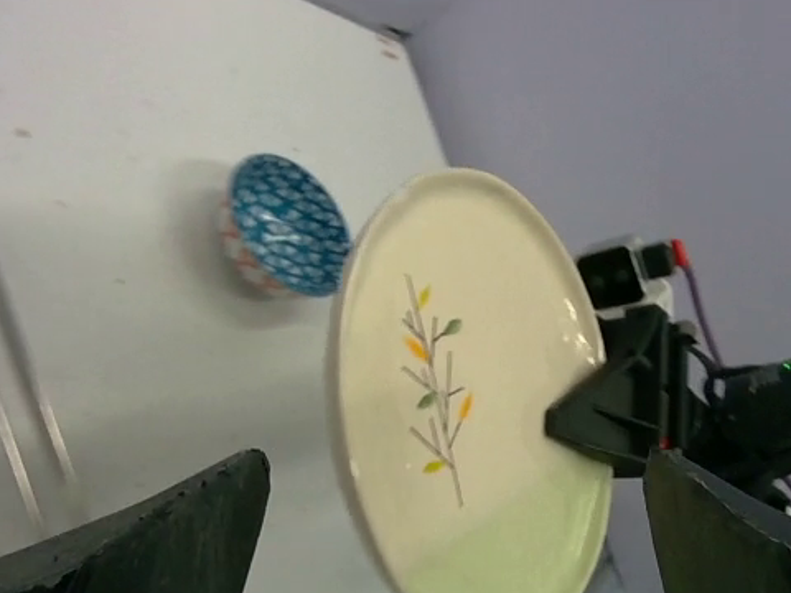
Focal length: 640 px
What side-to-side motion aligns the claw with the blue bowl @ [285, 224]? left: 15.6 cm
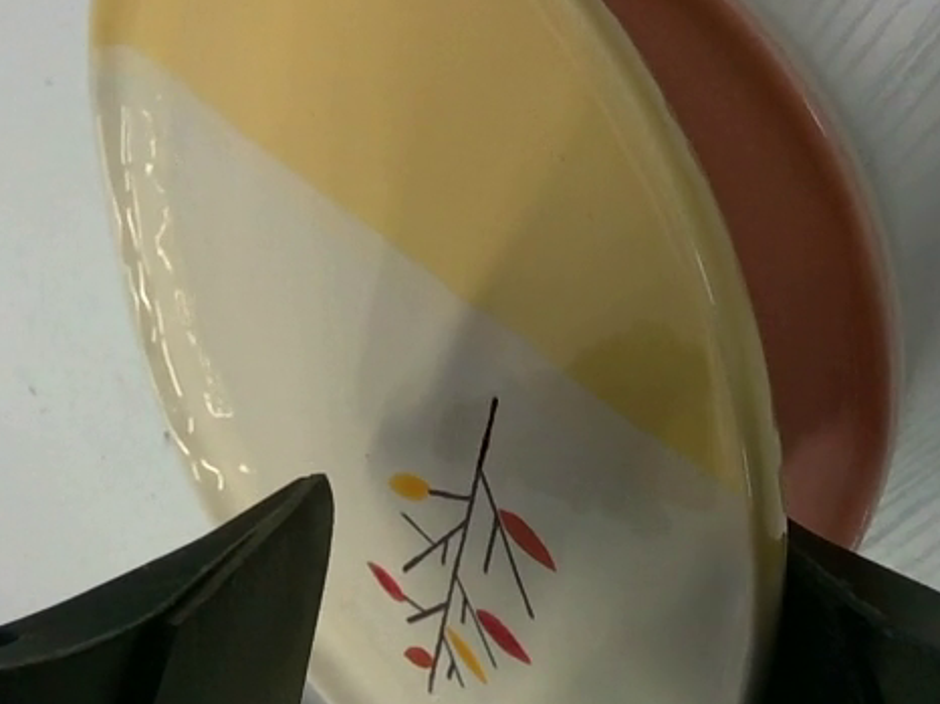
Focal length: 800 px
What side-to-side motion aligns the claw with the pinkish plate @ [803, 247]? right: 5.6 cm
